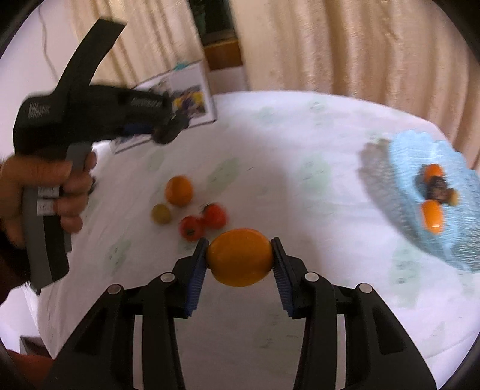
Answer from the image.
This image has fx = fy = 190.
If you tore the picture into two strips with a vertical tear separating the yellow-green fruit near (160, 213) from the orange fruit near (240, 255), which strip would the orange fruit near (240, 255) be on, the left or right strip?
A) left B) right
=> B
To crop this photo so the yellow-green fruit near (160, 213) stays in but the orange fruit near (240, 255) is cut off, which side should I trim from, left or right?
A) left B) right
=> B
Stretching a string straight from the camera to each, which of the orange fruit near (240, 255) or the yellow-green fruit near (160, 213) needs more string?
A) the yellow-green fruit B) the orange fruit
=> A
